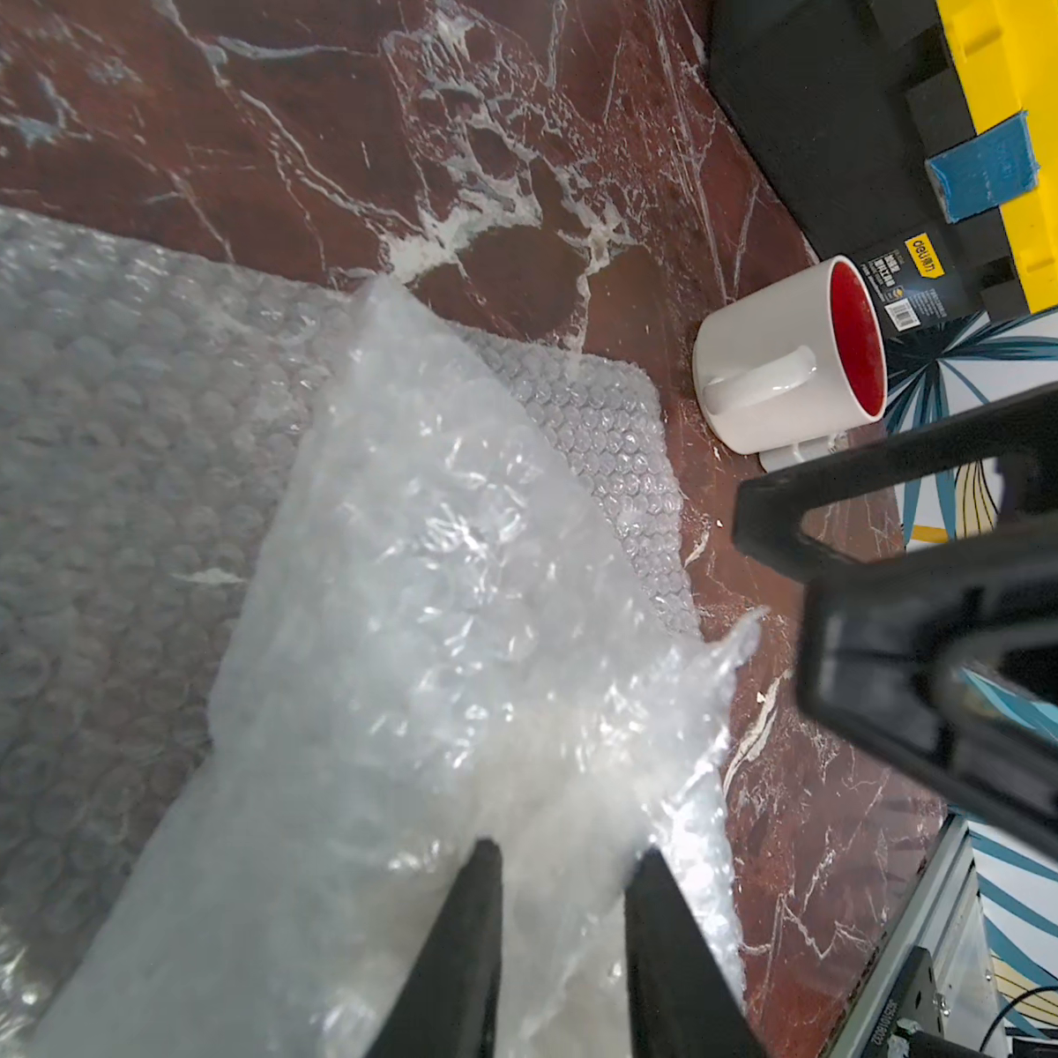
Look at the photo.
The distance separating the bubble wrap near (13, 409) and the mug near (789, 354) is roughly 0.284 m.
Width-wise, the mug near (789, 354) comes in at 0.080 m.
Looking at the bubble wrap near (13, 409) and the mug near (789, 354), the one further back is the mug.
